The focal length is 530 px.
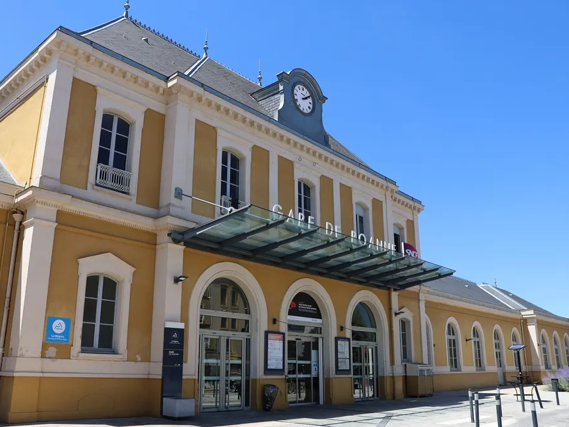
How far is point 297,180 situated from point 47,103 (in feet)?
27.7

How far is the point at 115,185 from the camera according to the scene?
13.0 m

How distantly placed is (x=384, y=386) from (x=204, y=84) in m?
12.5

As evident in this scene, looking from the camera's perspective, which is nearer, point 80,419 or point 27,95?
point 80,419

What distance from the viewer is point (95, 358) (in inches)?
455

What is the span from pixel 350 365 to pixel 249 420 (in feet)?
20.6

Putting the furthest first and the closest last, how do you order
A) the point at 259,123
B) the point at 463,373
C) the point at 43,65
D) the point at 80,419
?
the point at 463,373
the point at 259,123
the point at 43,65
the point at 80,419

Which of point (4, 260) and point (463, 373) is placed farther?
point (463, 373)

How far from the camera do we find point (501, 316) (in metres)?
32.2

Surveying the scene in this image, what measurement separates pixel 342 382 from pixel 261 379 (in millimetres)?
3918

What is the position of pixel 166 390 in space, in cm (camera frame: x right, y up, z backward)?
(-273, -408, -1211)

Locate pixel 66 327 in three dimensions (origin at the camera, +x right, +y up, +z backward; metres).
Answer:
(-4.69, -2.45, -11.24)

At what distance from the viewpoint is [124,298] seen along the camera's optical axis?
12472 mm

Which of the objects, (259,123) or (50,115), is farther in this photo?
(259,123)

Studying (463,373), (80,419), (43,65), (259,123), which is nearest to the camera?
(80,419)

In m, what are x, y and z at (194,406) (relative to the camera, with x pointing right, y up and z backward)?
(-2.16, -4.67, -12.71)

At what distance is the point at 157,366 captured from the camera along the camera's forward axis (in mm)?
12421

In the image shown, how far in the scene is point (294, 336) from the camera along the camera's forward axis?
16606 mm

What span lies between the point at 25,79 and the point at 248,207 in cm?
700

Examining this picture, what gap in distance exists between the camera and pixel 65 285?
11.5 meters

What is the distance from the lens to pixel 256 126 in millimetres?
16608

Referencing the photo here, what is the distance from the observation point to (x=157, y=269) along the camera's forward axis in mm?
13291

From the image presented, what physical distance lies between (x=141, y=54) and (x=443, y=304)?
1847 cm
